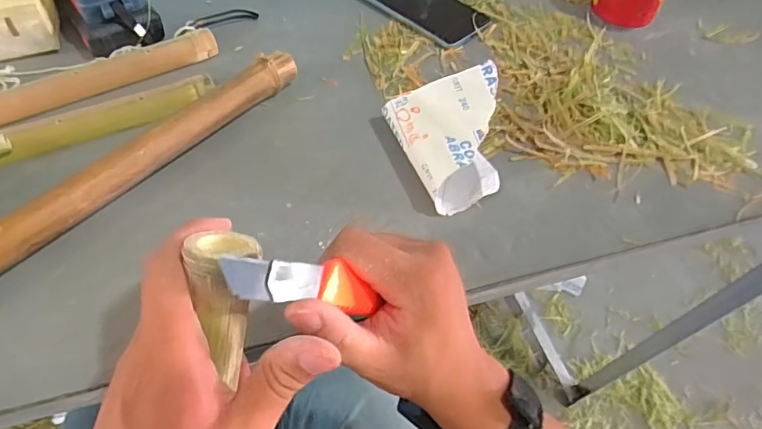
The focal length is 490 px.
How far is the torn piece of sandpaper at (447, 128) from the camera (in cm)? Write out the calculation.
Opposite edges: (435, 80), (483, 198)
Actual size ≈ 10.1 cm
Size in the image = √((483 − 435)² + (198 − 80)²) = 127 px
Distance from the camera = focal length × actual size ÷ size in the image = 490 × 10.1 ÷ 127 = 39.0 cm
